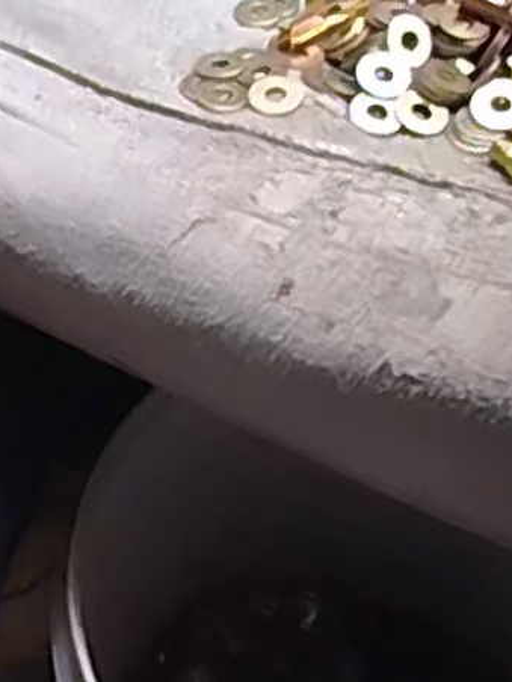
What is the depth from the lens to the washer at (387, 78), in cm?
41.3
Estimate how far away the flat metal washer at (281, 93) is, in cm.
41.3
